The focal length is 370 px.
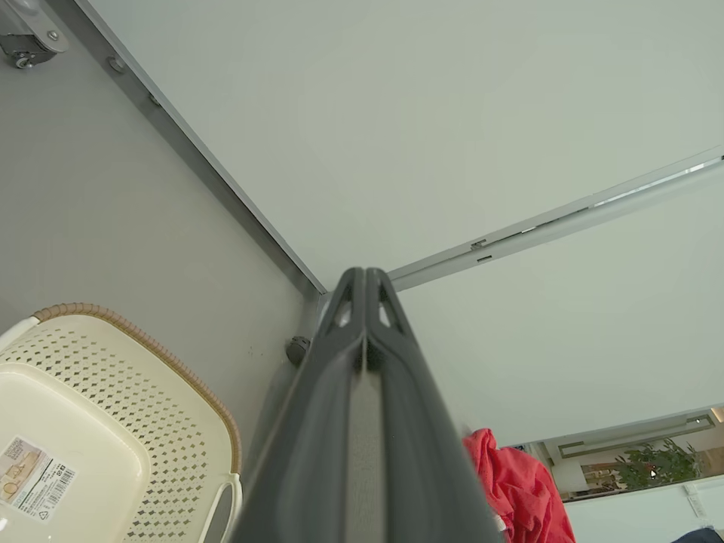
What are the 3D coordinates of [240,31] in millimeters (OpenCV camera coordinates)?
(-202, -401, 591)

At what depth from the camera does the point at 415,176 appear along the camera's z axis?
2.482ft

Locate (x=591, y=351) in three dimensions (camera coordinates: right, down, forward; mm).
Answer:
(675, 235, 1099)

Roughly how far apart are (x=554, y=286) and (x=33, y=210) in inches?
41.27

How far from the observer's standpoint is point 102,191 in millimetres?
583

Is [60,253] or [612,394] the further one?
[612,394]

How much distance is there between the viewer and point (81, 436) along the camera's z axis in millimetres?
446

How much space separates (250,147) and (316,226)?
222 millimetres

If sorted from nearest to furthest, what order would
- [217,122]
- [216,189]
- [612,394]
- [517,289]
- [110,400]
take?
[110,400] → [217,122] → [216,189] → [517,289] → [612,394]

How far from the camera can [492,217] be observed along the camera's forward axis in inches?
32.13

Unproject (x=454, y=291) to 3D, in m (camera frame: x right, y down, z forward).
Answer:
(0.239, 0.050, 0.963)

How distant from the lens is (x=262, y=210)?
82.3 centimetres

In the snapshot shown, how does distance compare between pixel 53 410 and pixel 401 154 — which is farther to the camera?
pixel 401 154

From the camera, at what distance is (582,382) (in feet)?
3.944

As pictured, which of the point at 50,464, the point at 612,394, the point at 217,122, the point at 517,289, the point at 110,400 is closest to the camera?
the point at 50,464

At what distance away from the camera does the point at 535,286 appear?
94.2cm

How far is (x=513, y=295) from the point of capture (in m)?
0.962

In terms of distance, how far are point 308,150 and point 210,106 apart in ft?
0.651

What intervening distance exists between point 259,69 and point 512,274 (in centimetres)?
71.8

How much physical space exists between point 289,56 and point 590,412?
145.2 cm

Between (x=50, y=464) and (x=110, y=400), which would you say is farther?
(x=110, y=400)

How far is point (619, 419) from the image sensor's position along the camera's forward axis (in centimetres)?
132.4

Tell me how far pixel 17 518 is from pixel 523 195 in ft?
3.002
